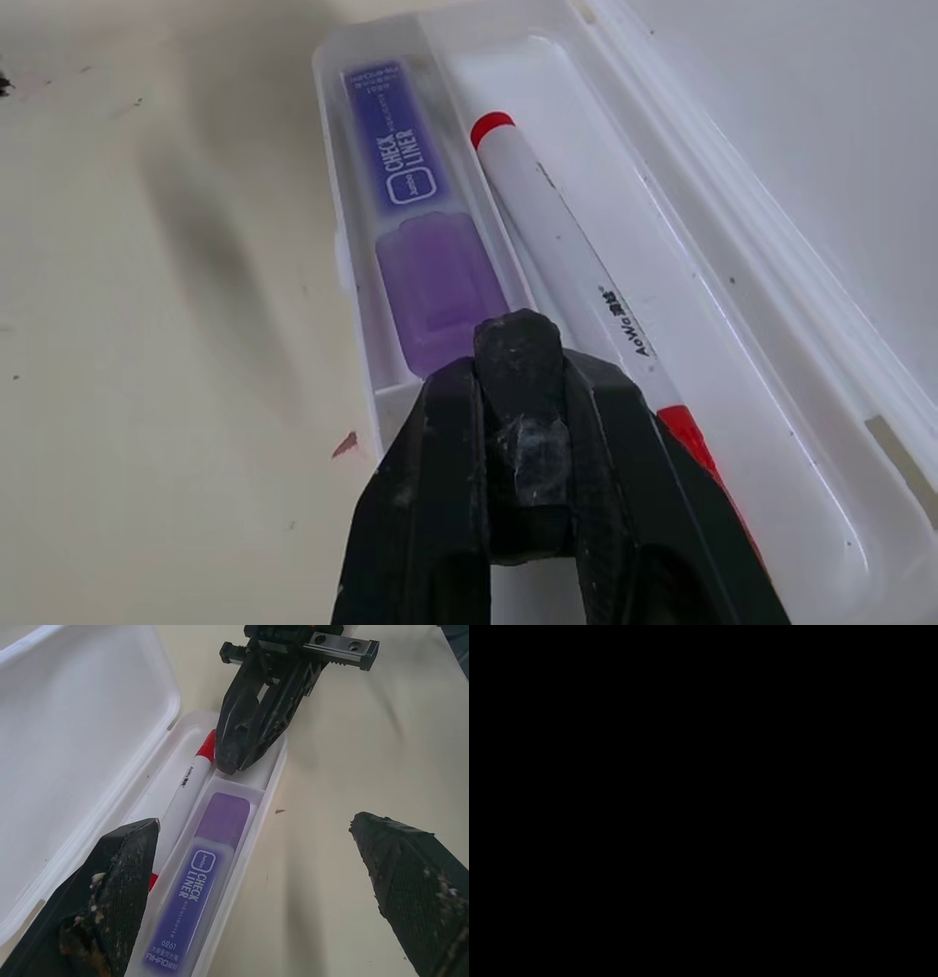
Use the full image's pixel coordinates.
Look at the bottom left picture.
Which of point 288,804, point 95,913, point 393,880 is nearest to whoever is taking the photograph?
point 95,913

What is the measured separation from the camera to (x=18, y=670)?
11.9 centimetres

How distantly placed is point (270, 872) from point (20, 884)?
0.128m

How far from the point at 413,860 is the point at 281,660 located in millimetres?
162

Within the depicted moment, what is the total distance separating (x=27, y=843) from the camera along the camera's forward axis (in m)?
0.138

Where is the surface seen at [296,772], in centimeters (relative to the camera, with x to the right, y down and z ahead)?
(4.5, -2.2, 21.1)

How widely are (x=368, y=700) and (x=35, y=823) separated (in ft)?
0.861

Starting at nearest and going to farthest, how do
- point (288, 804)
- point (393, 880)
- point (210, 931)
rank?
point (393, 880)
point (210, 931)
point (288, 804)

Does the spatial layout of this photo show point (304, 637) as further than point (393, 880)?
Yes

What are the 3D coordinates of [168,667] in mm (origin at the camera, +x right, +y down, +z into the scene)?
(-48, -98, 207)

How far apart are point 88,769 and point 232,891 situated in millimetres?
106

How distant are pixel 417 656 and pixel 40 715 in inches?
13.21

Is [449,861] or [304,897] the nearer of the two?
[449,861]

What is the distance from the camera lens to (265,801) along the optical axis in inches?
7.72

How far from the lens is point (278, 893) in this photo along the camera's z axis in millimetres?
164

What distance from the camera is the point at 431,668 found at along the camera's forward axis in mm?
280

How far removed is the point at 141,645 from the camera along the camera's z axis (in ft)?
0.604

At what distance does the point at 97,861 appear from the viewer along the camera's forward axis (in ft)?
0.227

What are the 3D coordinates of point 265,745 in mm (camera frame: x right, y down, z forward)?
(20, -37, 188)

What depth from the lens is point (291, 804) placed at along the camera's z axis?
0.644 feet

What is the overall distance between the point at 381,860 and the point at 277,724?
0.390ft

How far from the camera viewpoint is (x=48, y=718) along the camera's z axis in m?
0.136

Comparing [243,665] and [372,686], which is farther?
[372,686]
